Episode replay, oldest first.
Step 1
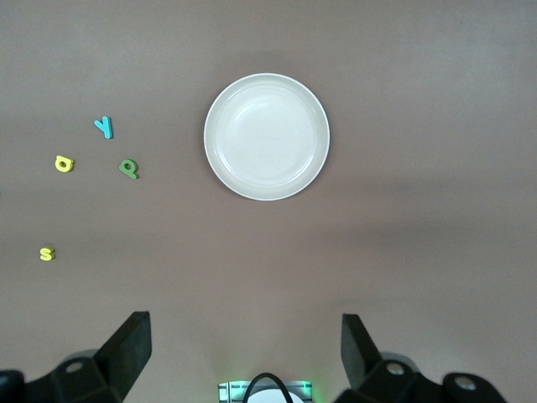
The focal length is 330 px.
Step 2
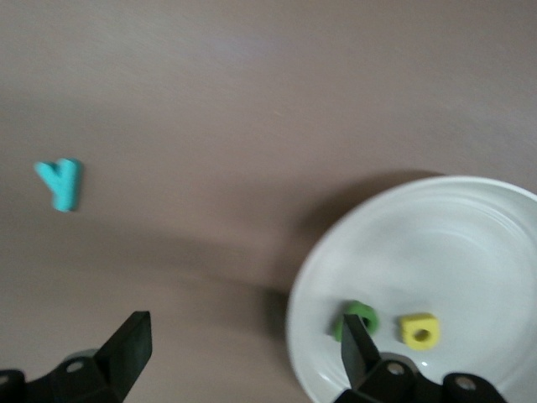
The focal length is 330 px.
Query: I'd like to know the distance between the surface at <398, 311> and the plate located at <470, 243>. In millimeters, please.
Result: 68
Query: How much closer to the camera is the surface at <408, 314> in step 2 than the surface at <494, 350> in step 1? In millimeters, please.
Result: 427
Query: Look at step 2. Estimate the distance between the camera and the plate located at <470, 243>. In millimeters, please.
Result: 216
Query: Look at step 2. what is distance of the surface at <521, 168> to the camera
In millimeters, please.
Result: 210
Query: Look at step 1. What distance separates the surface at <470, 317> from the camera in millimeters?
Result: 635
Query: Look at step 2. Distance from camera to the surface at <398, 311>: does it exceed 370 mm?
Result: No
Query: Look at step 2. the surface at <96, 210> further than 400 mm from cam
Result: No
